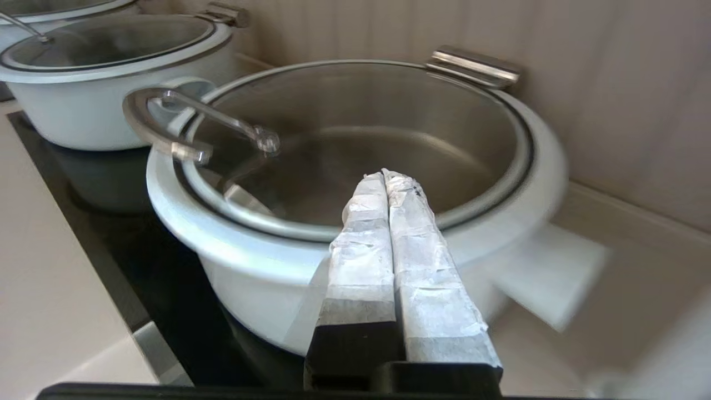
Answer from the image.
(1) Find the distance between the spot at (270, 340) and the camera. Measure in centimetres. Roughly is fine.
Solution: Around 27 cm
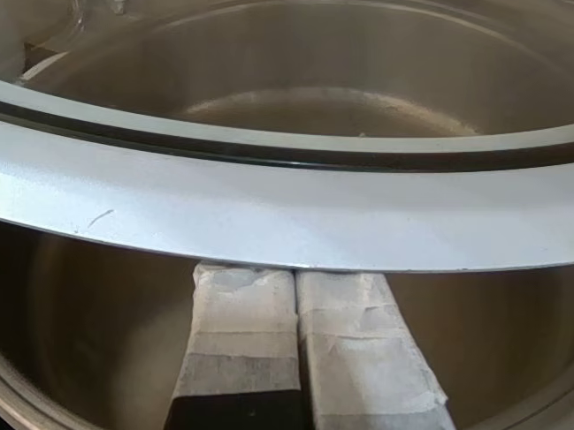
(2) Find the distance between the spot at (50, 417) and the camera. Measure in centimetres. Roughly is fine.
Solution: Around 18 cm
